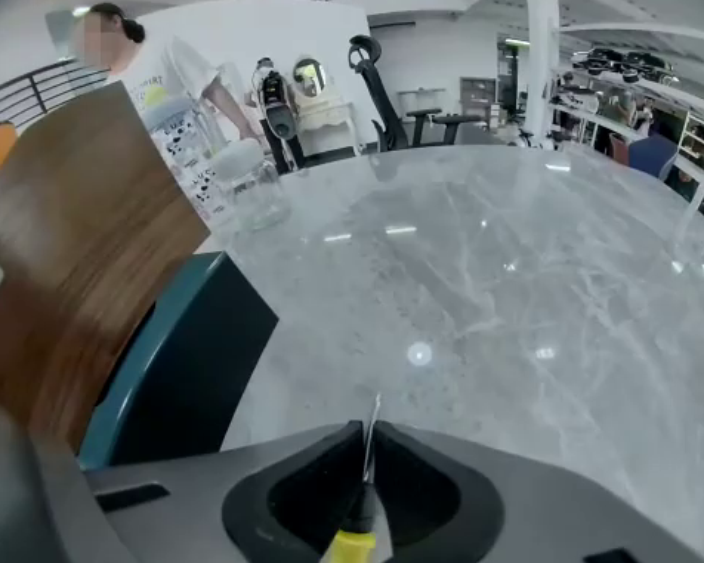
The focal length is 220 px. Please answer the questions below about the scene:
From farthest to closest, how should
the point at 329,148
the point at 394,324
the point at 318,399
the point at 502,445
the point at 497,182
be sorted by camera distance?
the point at 329,148 → the point at 497,182 → the point at 394,324 → the point at 318,399 → the point at 502,445

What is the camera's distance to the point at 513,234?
0.184 m

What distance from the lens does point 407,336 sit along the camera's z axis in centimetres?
13.8

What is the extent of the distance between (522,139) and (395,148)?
1.485 meters

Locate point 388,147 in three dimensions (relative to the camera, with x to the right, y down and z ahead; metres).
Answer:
(0.200, -0.798, 1.226)

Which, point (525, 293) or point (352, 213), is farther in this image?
point (352, 213)

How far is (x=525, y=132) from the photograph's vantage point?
156.3 cm

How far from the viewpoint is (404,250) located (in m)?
0.197

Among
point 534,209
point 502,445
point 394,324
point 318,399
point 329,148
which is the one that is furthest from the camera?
point 329,148

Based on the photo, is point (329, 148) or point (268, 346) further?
point (329, 148)

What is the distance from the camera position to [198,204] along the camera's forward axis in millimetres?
323

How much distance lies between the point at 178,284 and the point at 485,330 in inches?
7.66

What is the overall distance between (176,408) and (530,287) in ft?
0.795

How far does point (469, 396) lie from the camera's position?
102 mm

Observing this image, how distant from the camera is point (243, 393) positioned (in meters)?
0.133

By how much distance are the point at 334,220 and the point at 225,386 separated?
0.203 m

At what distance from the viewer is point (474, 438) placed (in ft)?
0.285

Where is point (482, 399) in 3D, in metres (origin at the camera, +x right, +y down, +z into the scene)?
(0.072, 0.064, 0.099)

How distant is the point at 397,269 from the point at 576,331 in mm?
143

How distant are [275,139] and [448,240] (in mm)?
3717

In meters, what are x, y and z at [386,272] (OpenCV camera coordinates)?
(0.029, -0.008, 0.182)

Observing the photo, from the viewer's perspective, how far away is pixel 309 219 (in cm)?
27.8

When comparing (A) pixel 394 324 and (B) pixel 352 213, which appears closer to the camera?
(A) pixel 394 324
